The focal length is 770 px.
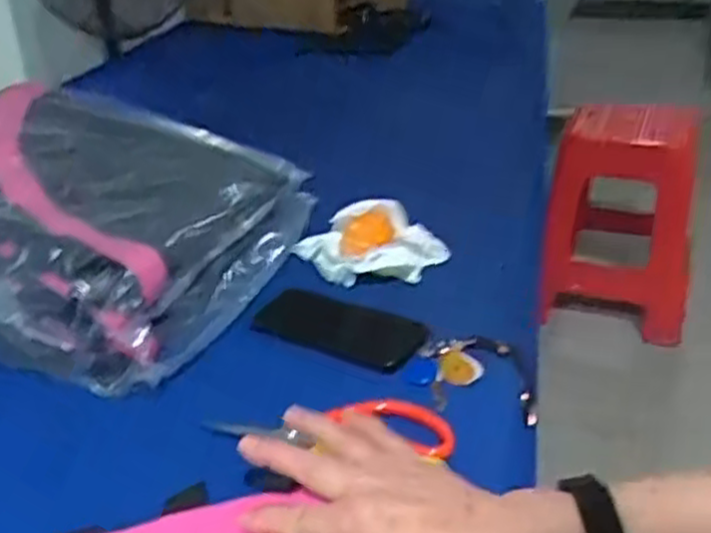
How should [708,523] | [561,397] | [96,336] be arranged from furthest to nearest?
[561,397] → [96,336] → [708,523]

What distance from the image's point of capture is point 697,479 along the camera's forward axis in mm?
426

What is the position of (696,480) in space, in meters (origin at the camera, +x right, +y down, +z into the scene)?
(0.185, 0.117, 0.425)

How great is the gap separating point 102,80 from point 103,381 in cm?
100.9

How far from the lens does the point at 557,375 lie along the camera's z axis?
2.035 metres

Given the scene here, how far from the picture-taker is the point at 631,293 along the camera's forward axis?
2.096 metres

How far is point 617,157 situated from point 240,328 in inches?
48.41

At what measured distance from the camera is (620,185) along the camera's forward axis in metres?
1.865

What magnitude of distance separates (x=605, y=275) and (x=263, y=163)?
1.415 m

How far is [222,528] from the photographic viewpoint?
1.658 feet

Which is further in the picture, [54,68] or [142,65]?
[54,68]

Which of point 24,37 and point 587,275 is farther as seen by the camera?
point 587,275

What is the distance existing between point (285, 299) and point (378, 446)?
25.4cm

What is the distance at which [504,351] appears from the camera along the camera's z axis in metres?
0.710

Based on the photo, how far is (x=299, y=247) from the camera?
84.8 centimetres

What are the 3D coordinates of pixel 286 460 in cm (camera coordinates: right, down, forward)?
(-4.5, 12.7, 49.3)

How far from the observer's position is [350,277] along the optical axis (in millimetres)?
819

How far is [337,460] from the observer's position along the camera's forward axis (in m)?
0.488

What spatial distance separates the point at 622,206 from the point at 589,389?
0.492 meters

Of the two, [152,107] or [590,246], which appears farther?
[590,246]

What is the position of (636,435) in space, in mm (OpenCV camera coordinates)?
(714, 433, 1984)

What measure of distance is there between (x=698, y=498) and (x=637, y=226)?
1.796 meters

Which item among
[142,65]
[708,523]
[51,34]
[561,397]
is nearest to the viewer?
[708,523]
